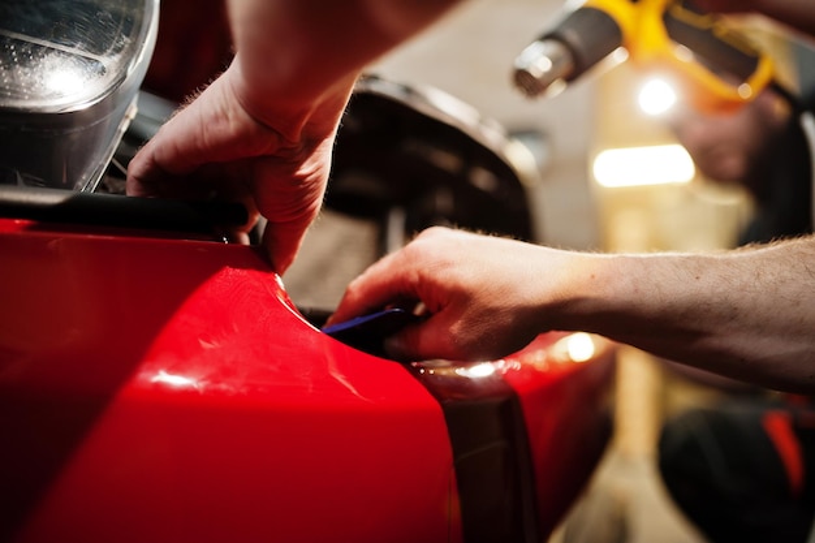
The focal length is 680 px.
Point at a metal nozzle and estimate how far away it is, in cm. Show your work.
Position in the image: (542, 67)
Edge pixels: (517, 85), (568, 48)
Span in the image = sqrt((568 - 517)^2 + (85 - 48)^2) = 63 px
True span ≈ 4.5 cm
Distance from the camera = focal length * true span / span in the image = 680 * 4.5 / 63 = 48.6 cm
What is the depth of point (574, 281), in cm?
33.6
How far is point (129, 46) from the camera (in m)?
0.334
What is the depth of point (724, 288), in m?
0.351
